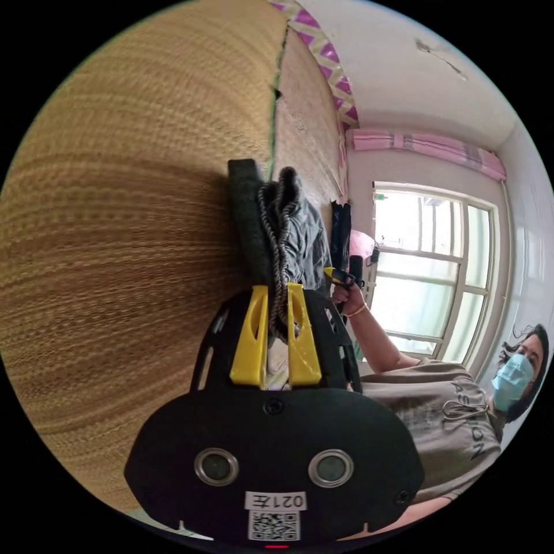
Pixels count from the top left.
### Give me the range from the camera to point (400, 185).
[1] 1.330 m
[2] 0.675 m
[1] 1.330 m

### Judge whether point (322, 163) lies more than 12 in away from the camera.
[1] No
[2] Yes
[2] Yes

